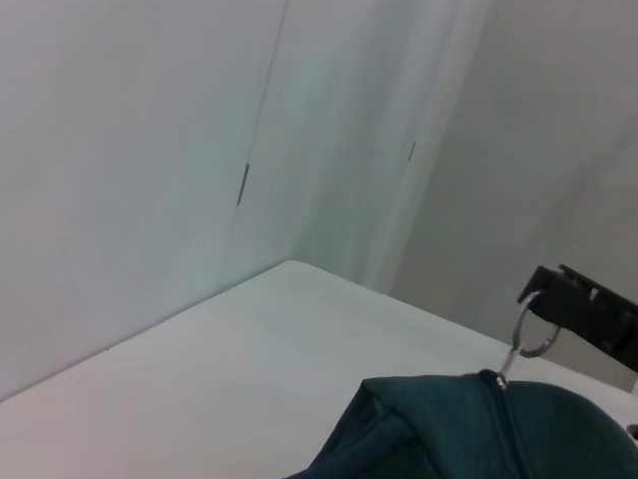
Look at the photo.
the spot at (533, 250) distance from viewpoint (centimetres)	161
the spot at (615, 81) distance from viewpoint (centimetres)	147
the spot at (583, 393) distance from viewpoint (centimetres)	74
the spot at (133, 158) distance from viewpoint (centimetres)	44
